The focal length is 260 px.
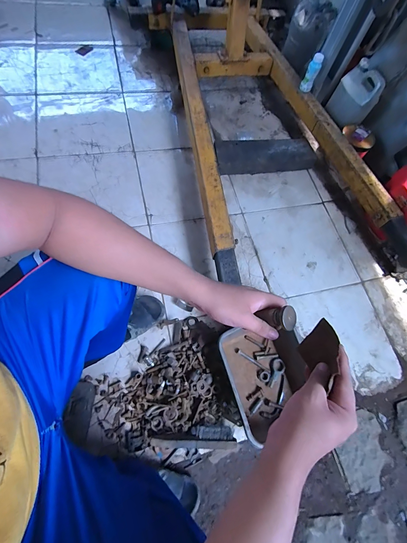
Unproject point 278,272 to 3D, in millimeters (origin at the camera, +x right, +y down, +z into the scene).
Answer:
(296, 5, 1027)

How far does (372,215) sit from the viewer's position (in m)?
1.024

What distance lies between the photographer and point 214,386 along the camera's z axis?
816 millimetres

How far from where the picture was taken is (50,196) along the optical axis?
0.335 metres

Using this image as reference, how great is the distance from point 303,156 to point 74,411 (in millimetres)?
1275

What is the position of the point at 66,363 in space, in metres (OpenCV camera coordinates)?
(-0.230, 0.154, 0.437)

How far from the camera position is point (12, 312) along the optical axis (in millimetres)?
395

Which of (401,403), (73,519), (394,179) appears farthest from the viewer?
(394,179)

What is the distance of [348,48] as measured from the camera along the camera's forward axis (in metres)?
1.060

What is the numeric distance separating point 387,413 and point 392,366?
158 mm

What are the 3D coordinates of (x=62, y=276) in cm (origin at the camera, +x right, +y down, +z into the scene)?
(-21.8, 0.7, 40.1)

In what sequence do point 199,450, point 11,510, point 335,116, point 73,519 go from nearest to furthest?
point 11,510 → point 73,519 → point 199,450 → point 335,116

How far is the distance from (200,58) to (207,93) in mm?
157

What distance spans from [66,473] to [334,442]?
373mm

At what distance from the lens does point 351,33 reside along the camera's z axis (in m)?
1.021

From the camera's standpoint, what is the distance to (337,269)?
1.048m

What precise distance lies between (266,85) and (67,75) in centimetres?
104.7

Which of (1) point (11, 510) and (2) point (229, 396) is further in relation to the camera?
(2) point (229, 396)

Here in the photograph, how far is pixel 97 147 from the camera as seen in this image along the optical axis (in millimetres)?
1116

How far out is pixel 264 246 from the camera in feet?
3.488

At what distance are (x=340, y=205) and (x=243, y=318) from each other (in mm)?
1042

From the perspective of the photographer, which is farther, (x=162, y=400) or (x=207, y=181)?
(x=207, y=181)

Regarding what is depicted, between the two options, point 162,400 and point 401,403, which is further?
point 401,403
